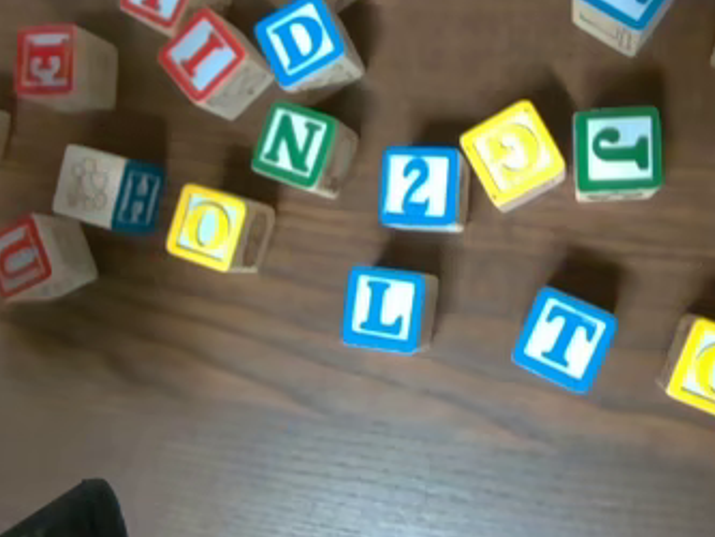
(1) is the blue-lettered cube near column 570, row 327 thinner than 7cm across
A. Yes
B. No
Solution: A. Yes
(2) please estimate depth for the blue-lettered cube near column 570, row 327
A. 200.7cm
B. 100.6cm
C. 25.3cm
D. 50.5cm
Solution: C. 25.3cm
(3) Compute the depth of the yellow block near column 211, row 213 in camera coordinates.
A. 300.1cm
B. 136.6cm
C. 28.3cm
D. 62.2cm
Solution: C. 28.3cm
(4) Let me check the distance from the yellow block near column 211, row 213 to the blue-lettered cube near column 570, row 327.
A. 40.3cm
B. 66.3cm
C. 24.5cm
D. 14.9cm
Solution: D. 14.9cm
